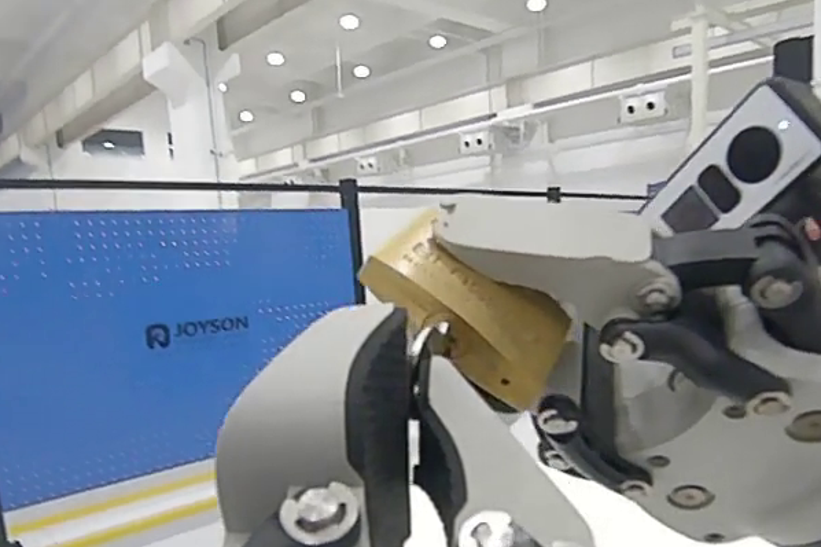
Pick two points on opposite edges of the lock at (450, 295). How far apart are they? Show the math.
True size ~ 4.6 cm
Endpoints: (383, 244), (550, 370)
Size in the image = sqrt((550 - 383)**2 + (370 - 244)**2) = 209 px
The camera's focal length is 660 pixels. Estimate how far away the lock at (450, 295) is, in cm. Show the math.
Distance from the camera = focal length * true size / size in the image = 660 * 4.6 / 209 = 14.5 cm
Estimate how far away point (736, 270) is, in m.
0.14
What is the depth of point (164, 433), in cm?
225.9
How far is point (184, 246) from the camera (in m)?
2.24
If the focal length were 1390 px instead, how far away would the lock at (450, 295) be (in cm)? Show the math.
Distance from the camera = focal length * true size / size in the image = 1390 * 4.6 / 209 = 30.6 cm
